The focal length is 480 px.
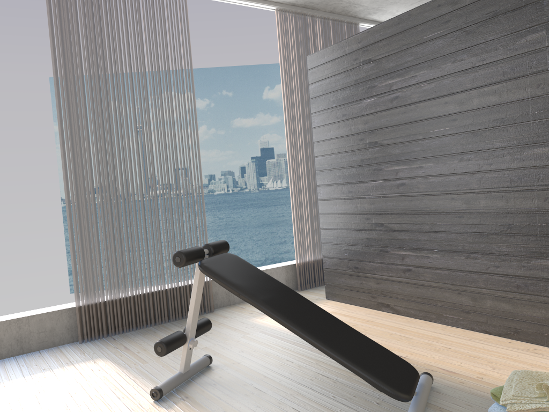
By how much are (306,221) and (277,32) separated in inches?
72.1

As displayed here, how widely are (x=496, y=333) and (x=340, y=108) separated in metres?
2.01

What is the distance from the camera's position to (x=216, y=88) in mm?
32937

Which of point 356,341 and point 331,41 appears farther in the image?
point 331,41

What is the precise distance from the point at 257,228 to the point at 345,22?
28.6 metres

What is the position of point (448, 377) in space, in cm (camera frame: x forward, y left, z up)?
(237, -87, -86)

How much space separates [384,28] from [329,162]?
3.73ft

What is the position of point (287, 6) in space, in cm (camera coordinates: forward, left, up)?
(456, -13, 191)

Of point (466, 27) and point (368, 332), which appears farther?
point (368, 332)

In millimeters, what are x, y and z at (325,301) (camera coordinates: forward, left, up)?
(4156, -443, -832)

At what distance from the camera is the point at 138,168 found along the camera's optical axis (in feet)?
12.3

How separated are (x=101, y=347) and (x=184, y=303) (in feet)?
2.74

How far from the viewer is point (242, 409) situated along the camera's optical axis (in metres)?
2.21

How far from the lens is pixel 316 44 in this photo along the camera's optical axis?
4814 millimetres

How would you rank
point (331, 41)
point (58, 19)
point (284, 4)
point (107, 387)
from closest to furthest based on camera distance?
point (107, 387), point (58, 19), point (284, 4), point (331, 41)

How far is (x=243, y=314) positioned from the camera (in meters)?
3.93

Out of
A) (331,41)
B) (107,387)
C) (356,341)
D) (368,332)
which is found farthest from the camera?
(331,41)

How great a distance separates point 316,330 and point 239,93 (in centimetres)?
3213

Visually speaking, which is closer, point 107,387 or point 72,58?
point 107,387

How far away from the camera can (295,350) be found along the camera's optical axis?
9.73 feet

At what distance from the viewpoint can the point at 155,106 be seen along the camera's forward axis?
12.6ft

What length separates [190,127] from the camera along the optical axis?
4.01 m

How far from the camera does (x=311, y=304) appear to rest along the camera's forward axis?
2387mm
